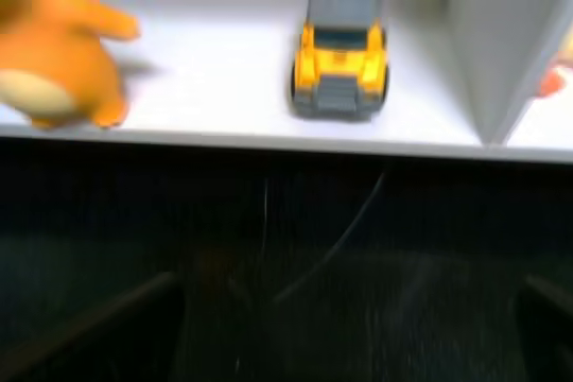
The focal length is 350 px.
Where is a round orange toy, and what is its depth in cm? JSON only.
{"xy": [59, 85], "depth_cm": 19.3}
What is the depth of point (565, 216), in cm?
31.0
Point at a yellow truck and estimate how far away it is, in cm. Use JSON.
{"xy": [341, 68], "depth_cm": 20.5}
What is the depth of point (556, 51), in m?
0.176
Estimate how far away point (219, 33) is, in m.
0.303
